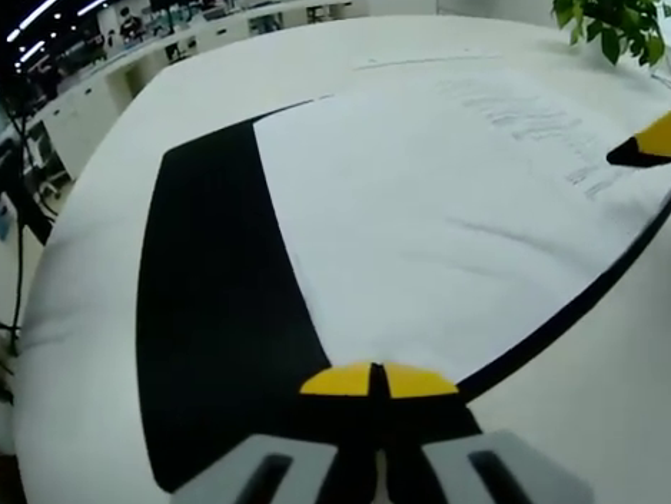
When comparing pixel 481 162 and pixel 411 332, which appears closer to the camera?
pixel 411 332

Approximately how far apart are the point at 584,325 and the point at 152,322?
0.804 ft

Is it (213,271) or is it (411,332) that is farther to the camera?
(213,271)

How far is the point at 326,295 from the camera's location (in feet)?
0.499

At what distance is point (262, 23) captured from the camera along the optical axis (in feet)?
10.951

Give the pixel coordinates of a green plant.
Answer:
[610,2]

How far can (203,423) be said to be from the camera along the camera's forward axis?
0.389 feet

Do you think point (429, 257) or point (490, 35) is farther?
point (490, 35)

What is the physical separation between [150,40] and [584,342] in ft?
19.879

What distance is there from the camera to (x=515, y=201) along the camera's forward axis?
16.7 centimetres

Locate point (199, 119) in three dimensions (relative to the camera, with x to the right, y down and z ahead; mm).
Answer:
(-183, -165, 337)

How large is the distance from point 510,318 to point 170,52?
239.68 inches

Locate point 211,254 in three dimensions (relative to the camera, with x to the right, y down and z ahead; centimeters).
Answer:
(-8.1, 0.3, 18.5)

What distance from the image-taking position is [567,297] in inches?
4.74

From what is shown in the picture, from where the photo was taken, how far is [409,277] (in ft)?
0.491

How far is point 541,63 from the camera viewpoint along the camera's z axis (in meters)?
0.397

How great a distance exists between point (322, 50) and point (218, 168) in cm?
39.3

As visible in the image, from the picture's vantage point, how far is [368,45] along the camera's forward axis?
48.0cm
